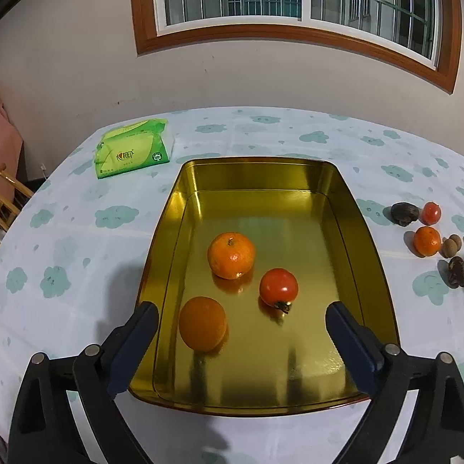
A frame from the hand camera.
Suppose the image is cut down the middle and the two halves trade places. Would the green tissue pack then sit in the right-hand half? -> yes
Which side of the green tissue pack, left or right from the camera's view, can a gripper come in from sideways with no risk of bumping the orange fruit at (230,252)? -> left
